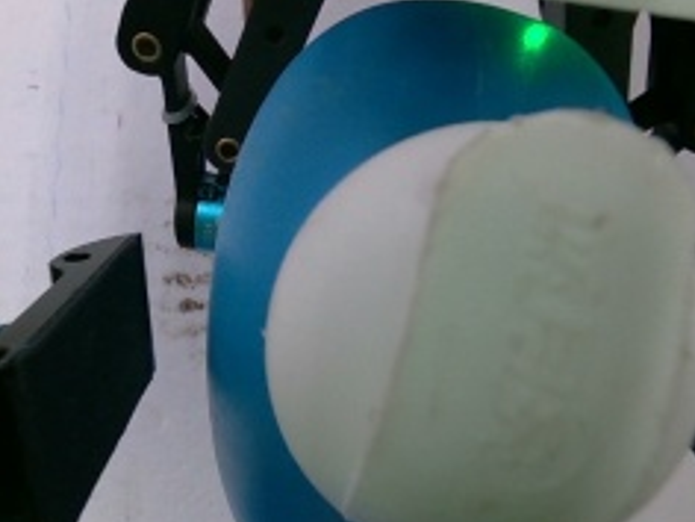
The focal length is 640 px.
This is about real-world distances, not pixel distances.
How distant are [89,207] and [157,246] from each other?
1.31 inches

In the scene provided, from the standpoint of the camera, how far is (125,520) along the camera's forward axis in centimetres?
27.3

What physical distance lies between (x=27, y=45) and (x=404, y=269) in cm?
27.5

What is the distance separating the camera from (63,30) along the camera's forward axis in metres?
0.268

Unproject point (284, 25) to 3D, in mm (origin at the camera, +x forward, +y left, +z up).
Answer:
(136, 14, 50)

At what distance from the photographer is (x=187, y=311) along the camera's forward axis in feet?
0.887

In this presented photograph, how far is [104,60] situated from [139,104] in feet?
0.079

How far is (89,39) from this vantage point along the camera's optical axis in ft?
0.879

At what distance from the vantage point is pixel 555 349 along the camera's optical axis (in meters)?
0.050

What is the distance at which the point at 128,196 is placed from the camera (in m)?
0.269

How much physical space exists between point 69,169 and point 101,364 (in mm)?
202

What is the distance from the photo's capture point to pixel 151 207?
27.0 centimetres

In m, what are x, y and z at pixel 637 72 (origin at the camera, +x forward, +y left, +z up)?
(0.273, -0.124, 0.080)

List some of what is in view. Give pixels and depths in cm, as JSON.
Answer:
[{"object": "cap", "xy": [493, 346], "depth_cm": 5.0}]

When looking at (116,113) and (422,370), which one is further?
(116,113)

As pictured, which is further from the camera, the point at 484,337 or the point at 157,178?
the point at 157,178

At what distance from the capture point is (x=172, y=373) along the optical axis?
27.1cm
